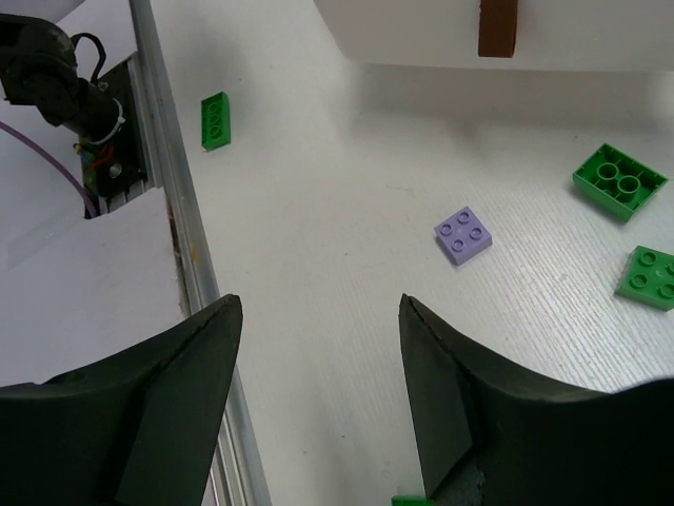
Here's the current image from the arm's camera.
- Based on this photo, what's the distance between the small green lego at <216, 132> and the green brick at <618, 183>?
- Roughly 15.1 inches.
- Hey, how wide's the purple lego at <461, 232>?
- Roughly 1.3 inches.
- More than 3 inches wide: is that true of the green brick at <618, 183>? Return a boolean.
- False
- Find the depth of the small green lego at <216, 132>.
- Roughly 18.0 inches.
